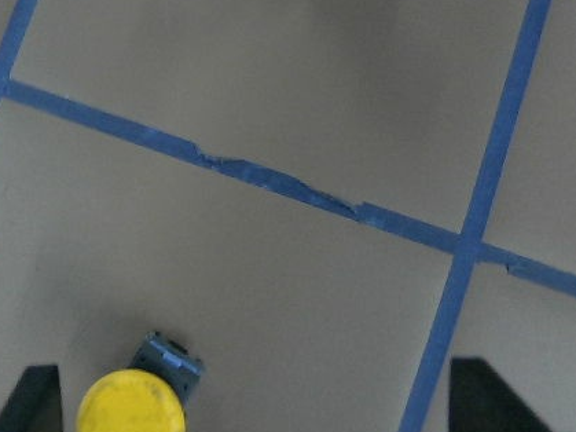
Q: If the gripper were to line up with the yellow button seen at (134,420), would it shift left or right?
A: Left.
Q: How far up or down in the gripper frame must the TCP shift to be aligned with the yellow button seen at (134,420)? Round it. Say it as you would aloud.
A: Down: four centimetres.
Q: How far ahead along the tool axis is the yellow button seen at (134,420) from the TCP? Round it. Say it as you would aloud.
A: Six centimetres.
